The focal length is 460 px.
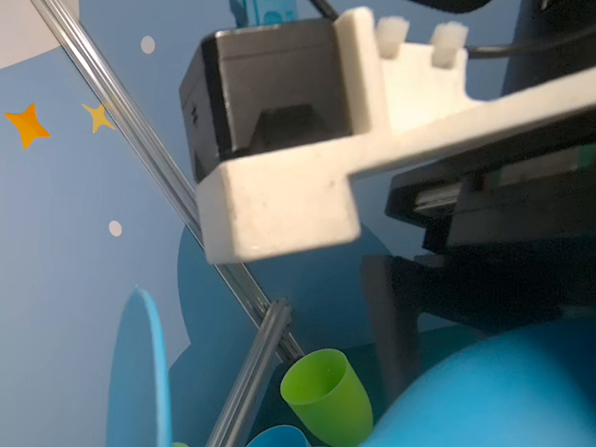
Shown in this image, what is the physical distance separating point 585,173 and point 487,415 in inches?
2.11

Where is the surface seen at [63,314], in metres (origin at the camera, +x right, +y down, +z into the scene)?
(-0.307, 0.112, 0.547)

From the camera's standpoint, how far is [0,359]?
0.452 metres

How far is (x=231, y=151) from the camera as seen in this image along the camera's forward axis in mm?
89

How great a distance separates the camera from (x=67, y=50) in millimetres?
700

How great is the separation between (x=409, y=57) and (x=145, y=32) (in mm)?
699

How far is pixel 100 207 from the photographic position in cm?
65.8

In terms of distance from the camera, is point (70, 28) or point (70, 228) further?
point (70, 28)

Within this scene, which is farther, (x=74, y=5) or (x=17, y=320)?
(x=74, y=5)

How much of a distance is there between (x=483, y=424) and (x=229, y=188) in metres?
0.070

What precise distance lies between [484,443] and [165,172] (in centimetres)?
74.6

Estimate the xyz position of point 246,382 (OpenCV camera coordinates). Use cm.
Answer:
(-8.9, 24.7, 76.2)

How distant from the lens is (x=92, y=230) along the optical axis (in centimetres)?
63.1

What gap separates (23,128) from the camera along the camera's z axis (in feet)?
1.901

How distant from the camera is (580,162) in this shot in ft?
0.434

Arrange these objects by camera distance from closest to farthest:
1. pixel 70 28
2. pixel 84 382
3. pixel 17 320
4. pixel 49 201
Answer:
pixel 17 320 → pixel 84 382 → pixel 49 201 → pixel 70 28

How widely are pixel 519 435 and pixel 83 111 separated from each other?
0.728 m

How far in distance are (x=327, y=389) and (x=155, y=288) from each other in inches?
11.87

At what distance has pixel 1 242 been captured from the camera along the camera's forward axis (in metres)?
0.498

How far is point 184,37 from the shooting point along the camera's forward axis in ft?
2.292

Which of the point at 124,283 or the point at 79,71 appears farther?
the point at 79,71

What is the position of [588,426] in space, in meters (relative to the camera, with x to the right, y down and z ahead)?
(0.054, 0.038, 0.111)

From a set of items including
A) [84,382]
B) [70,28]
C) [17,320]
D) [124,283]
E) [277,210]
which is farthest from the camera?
[70,28]
